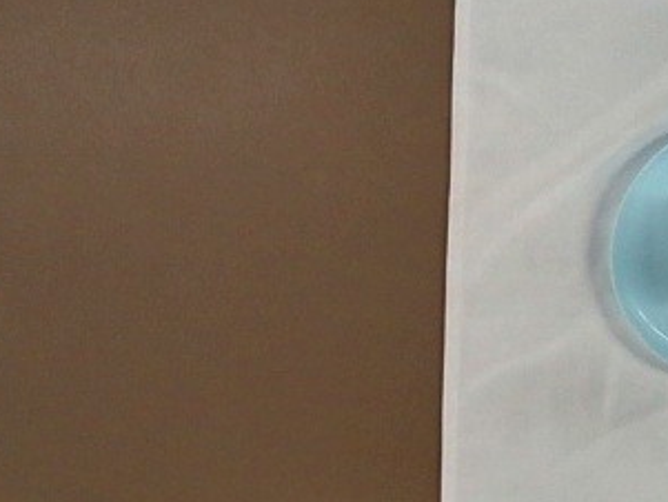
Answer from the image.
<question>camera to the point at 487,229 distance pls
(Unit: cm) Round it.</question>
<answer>61 cm.</answer>
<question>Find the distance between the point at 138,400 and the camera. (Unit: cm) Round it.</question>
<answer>65 cm.</answer>
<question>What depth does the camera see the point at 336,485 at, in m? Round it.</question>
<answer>0.64 m.</answer>
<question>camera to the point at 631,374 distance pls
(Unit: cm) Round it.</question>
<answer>61 cm.</answer>
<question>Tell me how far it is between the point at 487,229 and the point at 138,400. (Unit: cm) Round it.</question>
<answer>29 cm.</answer>
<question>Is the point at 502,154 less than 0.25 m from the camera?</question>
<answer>No.</answer>
